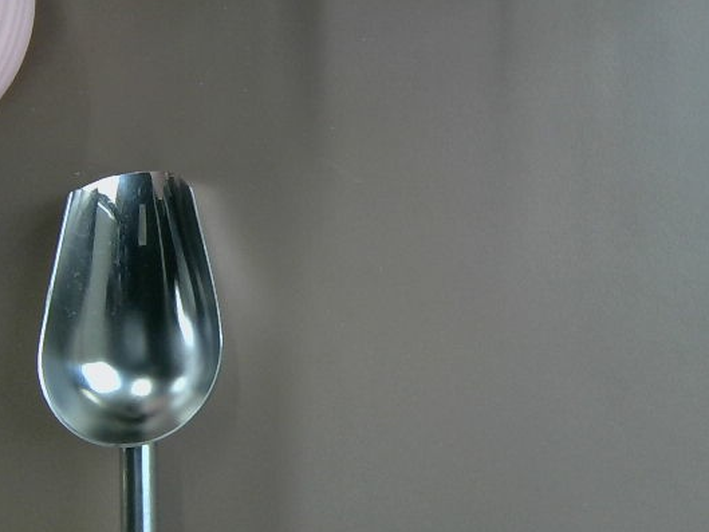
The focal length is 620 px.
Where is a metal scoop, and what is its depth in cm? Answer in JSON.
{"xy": [132, 341], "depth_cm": 33.2}
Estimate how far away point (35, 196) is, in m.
0.360
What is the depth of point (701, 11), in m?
0.346
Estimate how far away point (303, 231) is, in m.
0.356
